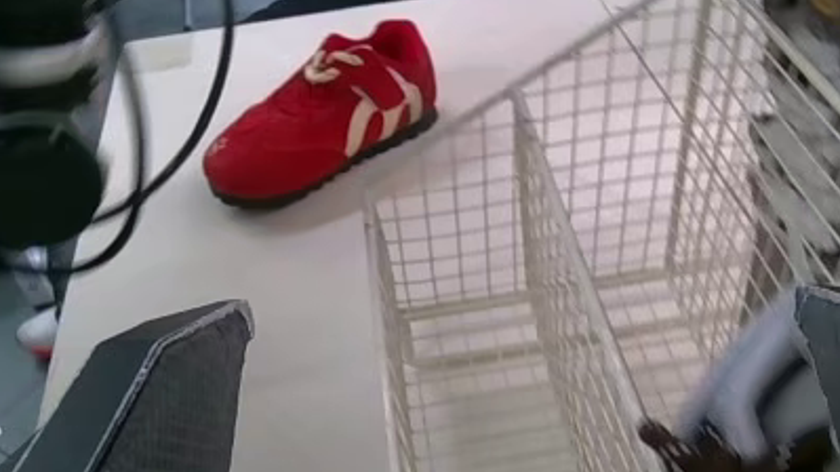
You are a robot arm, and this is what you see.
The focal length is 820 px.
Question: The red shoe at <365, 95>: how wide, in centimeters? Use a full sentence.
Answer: From the image, the width of the red shoe at <365, 95> is estimated at 6.9 centimeters.

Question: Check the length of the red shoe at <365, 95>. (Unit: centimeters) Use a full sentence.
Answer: Measured along its longest side, the red shoe at <365, 95> is about 15.6 centimeters.

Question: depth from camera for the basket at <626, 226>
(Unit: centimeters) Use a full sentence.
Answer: The basket at <626, 226> appears at a camera distance of 46.0 centimeters.

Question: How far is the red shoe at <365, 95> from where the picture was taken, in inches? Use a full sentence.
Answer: In camera coordinates, the red shoe at <365, 95> has a depth of 19.7 inches.

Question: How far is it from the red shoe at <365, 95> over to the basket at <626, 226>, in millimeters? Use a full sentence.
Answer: The straight-line distance between the red shoe at <365, 95> and the basket at <626, 226> is 177 millimeters.

